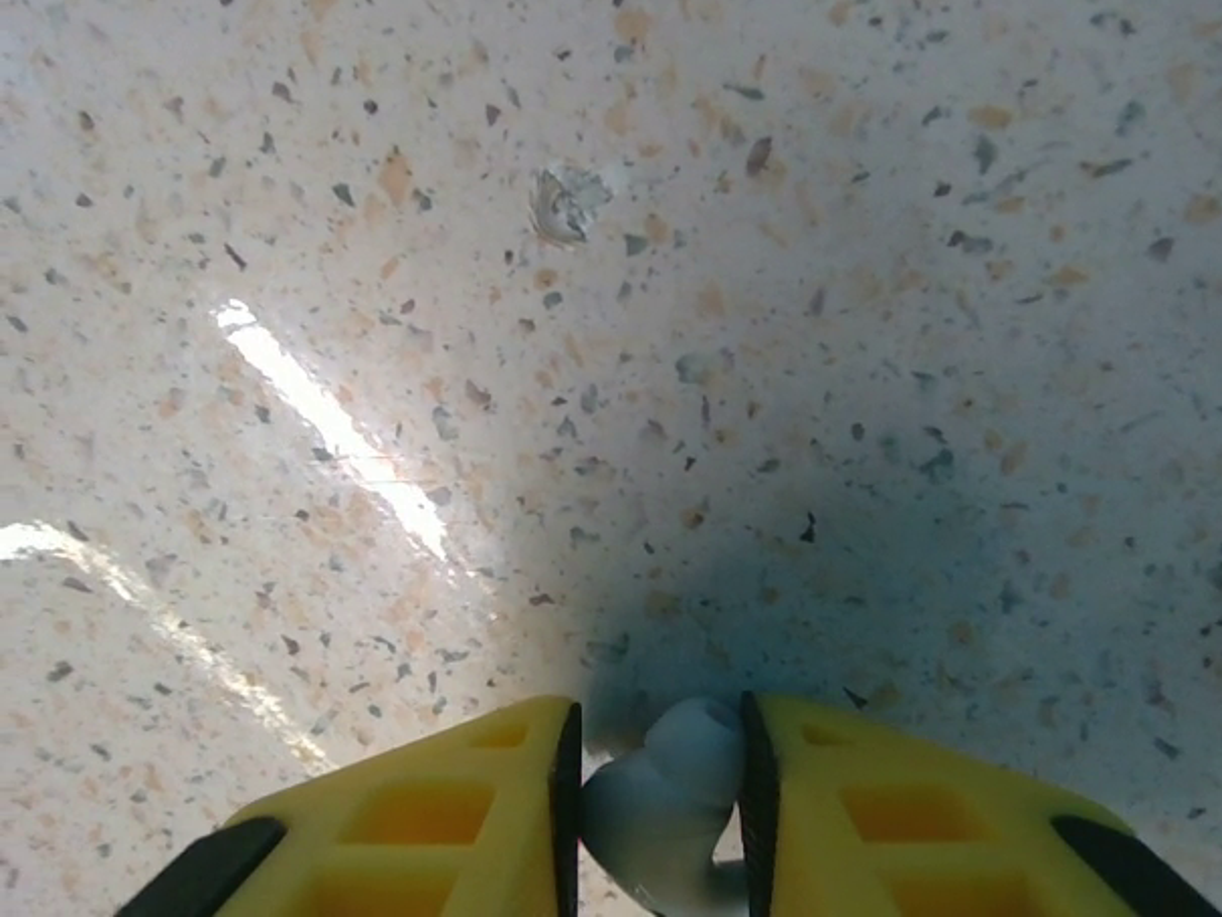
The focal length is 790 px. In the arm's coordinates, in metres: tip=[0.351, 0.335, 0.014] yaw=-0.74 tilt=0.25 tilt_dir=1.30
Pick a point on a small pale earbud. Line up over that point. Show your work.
Small pale earbud: at (651, 806)
Spot straight below the gripper: (661, 734)
Offset right in the image: about 0.001 m
Offset up in the image: about -0.001 m
Image right, in the arm's axes = (cos(yaw), sin(yaw)) = (cos(-0.74), sin(-0.74)) = (0.738, -0.674)
Image up, in the arm's axes = (-sin(yaw), cos(yaw)) = (0.674, 0.738)
Move = offset right * image right + offset up * image up = 0.001 * (0.738, -0.674) + (-0.001) * (0.674, 0.738) = (0.000, -0.001) m
Goal = tip + move = (0.351, 0.335) + (0.000, -0.001) = (0.351, 0.334) m
Length of the move = sqrt(0.000^2 + (-0.001)^2) = 0.001 m
Lined up before the move (within 0.02 m)? 0.001 < 0.02, so yes
